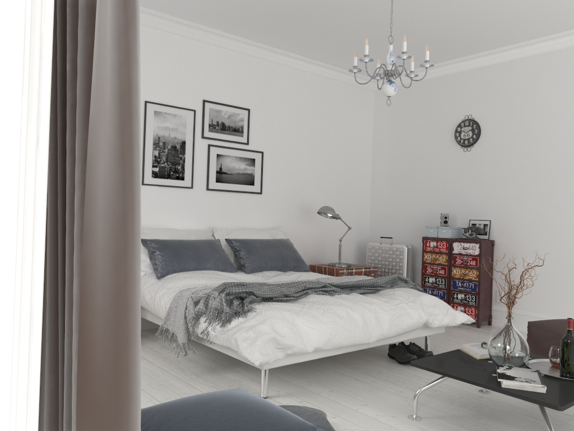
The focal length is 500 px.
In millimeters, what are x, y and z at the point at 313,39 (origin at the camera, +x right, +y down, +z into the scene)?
(287, -1893, 5356)

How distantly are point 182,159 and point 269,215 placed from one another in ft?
4.11

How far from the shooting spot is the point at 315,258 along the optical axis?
6.25 metres

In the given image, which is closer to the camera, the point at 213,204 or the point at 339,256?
the point at 213,204

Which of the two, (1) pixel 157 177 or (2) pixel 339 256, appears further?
(2) pixel 339 256

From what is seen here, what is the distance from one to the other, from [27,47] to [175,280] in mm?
3674

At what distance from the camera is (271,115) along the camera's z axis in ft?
18.9

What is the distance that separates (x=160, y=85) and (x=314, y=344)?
3.11 metres

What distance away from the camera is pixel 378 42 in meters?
5.39

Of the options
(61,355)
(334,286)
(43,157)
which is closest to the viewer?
(43,157)

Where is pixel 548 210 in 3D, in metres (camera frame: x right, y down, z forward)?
(2.65, -0.05, 5.05)

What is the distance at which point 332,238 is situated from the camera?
6424 millimetres

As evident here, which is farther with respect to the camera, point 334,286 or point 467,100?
point 467,100

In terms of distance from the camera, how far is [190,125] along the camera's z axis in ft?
16.7

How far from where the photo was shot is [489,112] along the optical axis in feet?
18.3

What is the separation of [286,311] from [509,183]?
344cm

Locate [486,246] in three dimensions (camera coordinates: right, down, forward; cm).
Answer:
(215, 34, 536)

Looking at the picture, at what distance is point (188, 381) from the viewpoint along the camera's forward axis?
3268mm

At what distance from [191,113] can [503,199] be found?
346 cm

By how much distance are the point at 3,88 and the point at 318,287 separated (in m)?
3.35

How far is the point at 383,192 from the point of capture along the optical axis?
22.0 feet

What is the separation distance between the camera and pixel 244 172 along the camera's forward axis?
5.53 metres

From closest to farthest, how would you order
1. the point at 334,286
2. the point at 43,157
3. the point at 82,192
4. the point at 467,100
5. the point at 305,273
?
the point at 43,157 → the point at 82,192 → the point at 334,286 → the point at 305,273 → the point at 467,100
